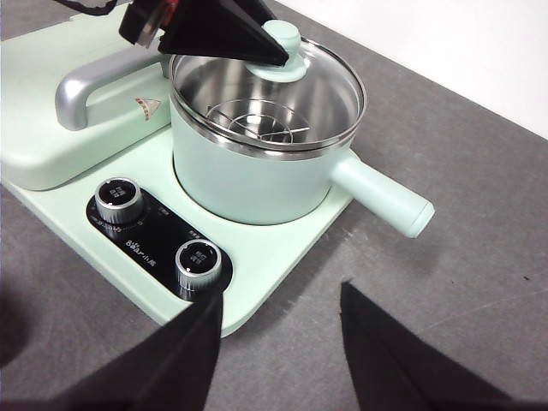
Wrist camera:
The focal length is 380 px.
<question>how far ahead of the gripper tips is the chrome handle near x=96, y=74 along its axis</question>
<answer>219 mm</answer>
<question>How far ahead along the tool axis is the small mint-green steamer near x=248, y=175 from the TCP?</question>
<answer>167 mm</answer>
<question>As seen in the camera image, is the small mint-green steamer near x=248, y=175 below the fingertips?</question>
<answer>No</answer>
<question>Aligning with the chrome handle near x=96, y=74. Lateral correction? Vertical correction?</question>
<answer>Left by 146 mm; up by 57 mm</answer>
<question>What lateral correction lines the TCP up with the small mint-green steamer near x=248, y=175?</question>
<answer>Left by 24 mm</answer>
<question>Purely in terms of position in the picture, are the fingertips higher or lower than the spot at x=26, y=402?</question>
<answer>Higher</answer>
